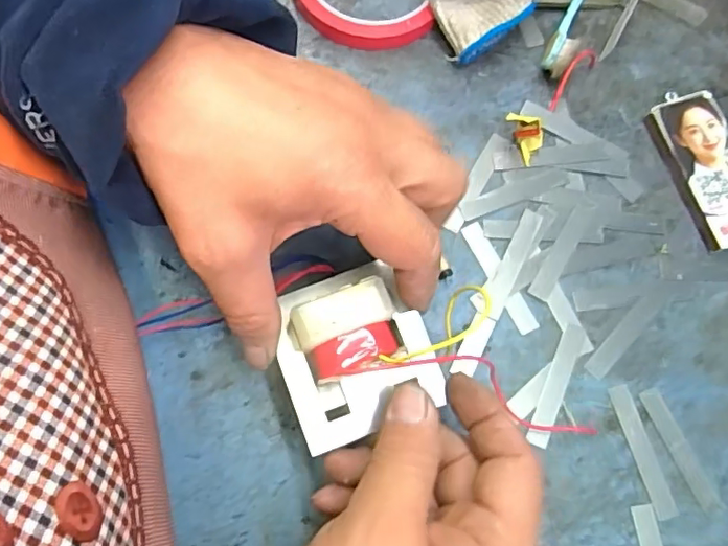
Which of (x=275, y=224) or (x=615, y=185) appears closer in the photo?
(x=275, y=224)

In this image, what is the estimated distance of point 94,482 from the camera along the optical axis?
6.95 inches

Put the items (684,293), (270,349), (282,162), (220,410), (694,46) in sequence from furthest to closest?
(694,46)
(684,293)
(220,410)
(270,349)
(282,162)

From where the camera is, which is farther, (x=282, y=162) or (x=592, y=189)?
(x=592, y=189)

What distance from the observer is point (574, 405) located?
0.308 metres

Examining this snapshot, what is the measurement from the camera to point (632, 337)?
321 millimetres

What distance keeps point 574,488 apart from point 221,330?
195 millimetres

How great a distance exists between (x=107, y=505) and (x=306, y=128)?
0.468 ft

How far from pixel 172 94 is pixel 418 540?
0.594ft

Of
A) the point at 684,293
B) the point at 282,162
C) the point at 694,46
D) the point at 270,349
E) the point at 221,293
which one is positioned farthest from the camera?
the point at 694,46

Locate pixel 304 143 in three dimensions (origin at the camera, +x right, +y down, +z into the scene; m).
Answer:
(-0.021, -0.047, 0.213)

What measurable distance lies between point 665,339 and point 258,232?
229 millimetres

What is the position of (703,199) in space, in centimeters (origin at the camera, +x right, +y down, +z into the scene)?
(18.7, -4.1, 33.5)

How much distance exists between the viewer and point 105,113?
194 millimetres

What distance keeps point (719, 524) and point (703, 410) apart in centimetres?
5.5

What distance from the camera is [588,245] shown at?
0.333 m

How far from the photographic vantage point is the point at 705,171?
33.8 cm

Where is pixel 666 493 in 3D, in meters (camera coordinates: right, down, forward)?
(0.149, 0.109, 0.299)

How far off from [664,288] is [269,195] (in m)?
0.233

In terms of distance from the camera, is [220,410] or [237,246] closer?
[237,246]

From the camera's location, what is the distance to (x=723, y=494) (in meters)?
0.302

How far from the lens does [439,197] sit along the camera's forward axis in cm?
25.0

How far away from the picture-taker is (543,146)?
346 mm
